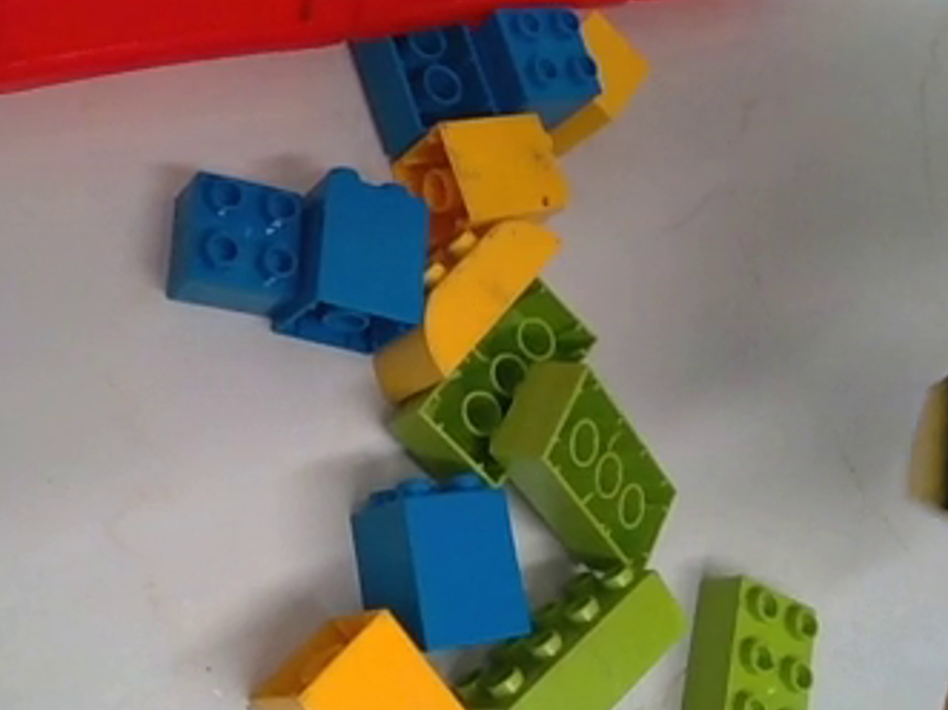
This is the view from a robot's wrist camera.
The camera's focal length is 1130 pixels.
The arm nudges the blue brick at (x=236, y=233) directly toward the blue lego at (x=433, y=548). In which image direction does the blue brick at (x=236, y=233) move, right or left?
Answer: right
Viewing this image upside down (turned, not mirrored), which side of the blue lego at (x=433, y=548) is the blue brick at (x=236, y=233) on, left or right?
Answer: right
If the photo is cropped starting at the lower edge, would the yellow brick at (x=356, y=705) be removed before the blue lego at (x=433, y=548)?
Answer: yes
